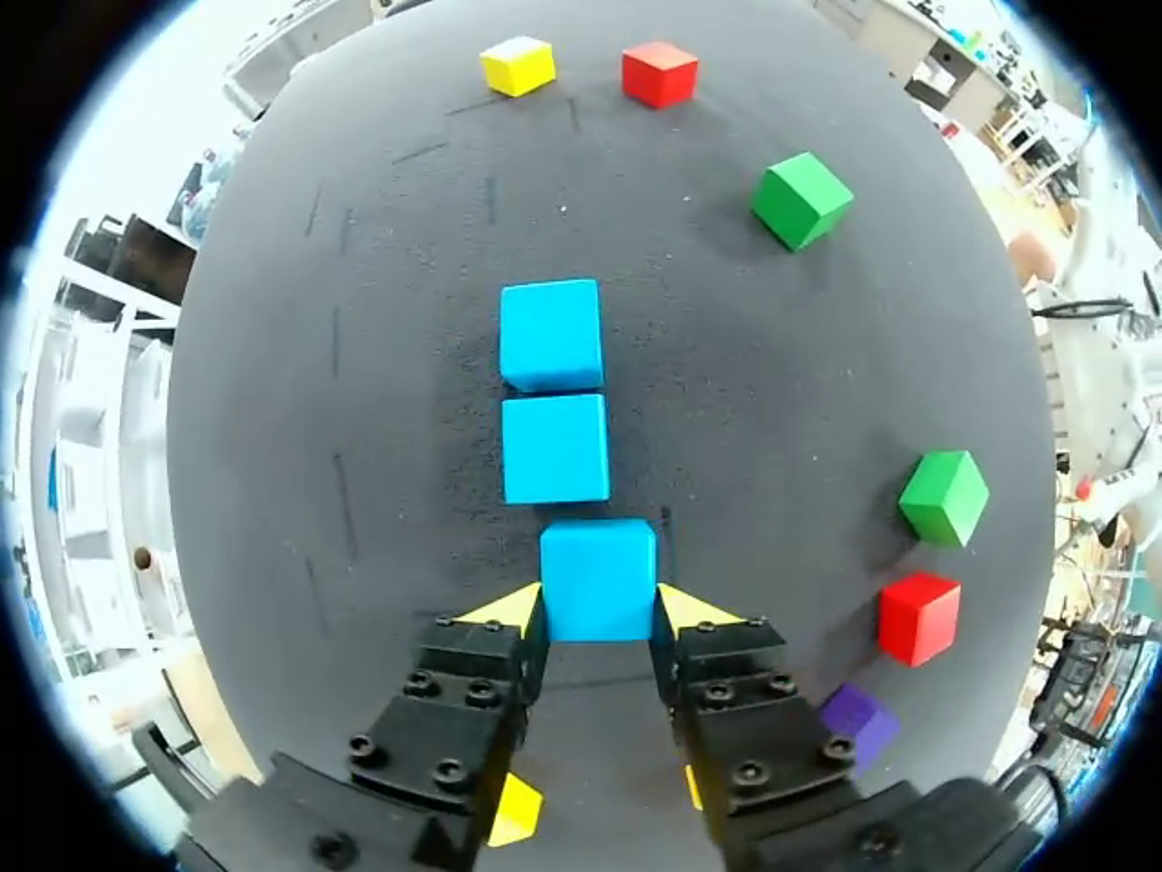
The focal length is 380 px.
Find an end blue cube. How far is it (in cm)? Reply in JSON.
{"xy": [551, 318], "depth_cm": 10.9}
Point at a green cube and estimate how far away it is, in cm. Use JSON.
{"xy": [801, 200], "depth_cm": 11.2}
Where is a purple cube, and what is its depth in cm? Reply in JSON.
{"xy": [854, 716], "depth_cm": 10.5}
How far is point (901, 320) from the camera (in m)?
0.14
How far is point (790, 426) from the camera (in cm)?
13.4
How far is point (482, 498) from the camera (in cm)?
13.6
